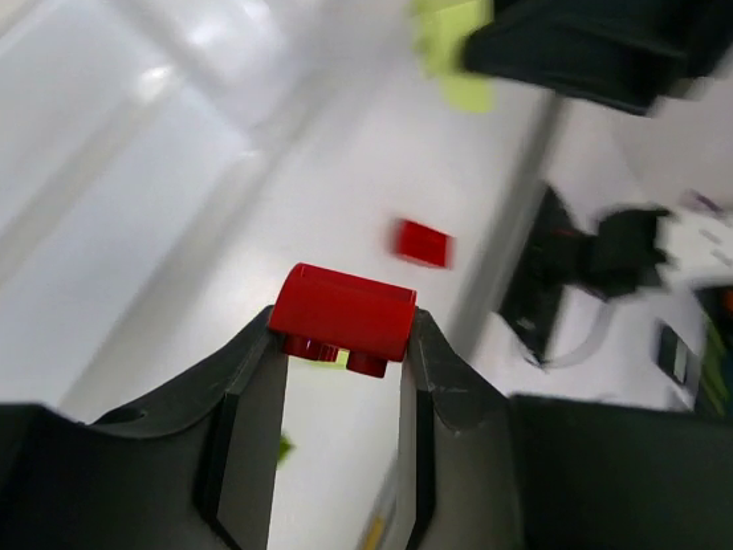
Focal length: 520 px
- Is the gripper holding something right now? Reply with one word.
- Yes
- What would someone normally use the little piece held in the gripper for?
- Building toy models
- Tell me how far into the scene the red lego at column 343, row 317 sits, measured from the camera. Round it.
- 0.12 meters.
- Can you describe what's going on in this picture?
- A dark gripper is holding a small toy building brick between its two jaws, above a pale surface. A few other small colored pieces lie below, and the background is blurry with some dark objects off to the right.
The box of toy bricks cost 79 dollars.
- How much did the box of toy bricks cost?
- 79 dollars
- Estimate the distance that separates the spot at column 450, row 162 and the spot at column 650, row 88. Round it.
- 0.33 meters.
- How far does the camera sit from the spot at column 579, row 106? Round it.
- 0.71 meters.
- Which has the larger depth value, the spot at column 660, row 153 or the spot at column 60, row 8?
- The spot at column 660, row 153.
